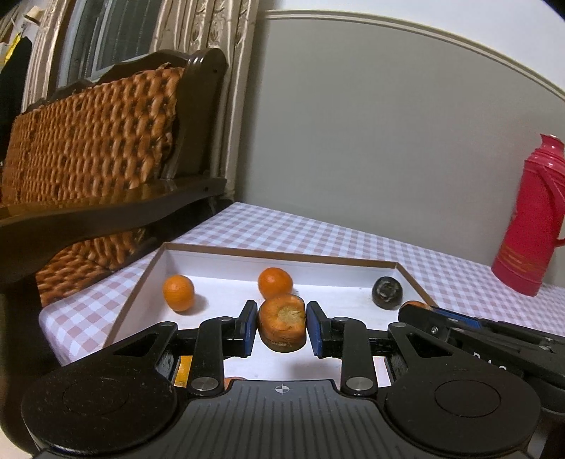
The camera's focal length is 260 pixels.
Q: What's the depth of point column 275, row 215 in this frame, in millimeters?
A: The camera is 609mm from point column 275, row 215.
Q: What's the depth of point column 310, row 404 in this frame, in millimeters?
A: The camera is 54mm from point column 310, row 404.
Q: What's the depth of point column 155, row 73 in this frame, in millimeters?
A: The camera is 487mm from point column 155, row 73.
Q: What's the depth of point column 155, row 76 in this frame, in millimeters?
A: The camera is 485mm from point column 155, row 76.
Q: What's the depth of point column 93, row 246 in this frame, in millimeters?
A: The camera is 567mm from point column 93, row 246.
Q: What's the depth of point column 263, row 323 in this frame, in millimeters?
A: The camera is 133mm from point column 263, row 323.
